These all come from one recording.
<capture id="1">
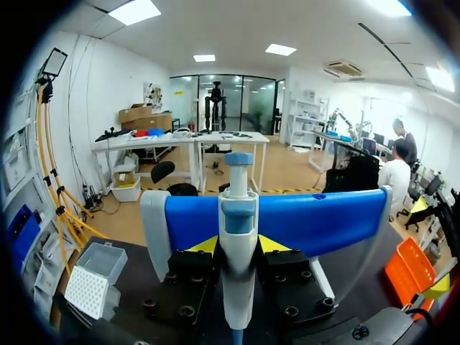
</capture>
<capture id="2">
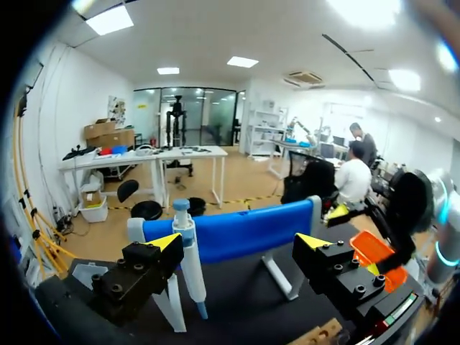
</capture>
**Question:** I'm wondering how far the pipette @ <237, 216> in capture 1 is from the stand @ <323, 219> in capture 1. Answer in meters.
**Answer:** About 0.09 m apart.

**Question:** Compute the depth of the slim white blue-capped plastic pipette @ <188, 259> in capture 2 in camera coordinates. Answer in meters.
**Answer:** Maybe 0.14 m.

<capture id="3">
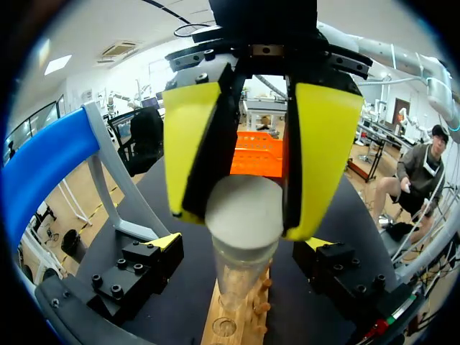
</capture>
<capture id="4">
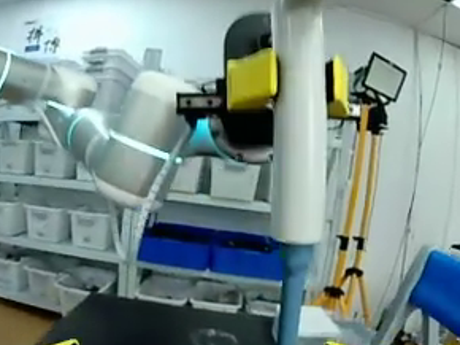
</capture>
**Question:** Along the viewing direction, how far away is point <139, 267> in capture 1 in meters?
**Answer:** That's 0.28 m.

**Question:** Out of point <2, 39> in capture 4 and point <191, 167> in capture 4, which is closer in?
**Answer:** That would be point <191, 167> in capture 4.

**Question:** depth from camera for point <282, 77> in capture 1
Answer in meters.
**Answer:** Roughly 4.05 m from the viewpoint.

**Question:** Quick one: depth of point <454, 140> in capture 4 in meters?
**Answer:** About 2.44 m from the camera.

